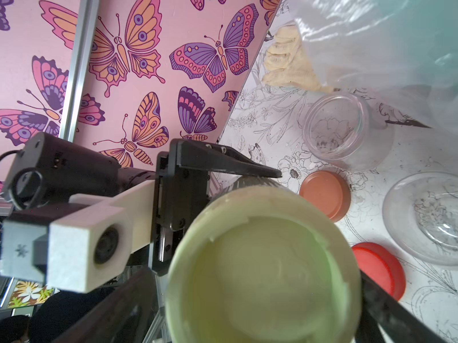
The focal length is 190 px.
### Starting from the centre of the picture, which direction leads toward the red lid at <378, 263>, right or left?
right

### A rope from the camera is just long enough to reach the brown lid at <325, 188>. Would it reach the emptied jar too?
yes

### Suppose a check flags an error unless the red lid at <378, 263> sits left of the gripper from the camera's view. Would the check pass?
no

### With the camera's rightward direction counted as positive, is the sideways correction the gripper needs to line up with the emptied jar positive or negative?
positive

### Is the emptied jar farther from the left or right edge of the photo?
left

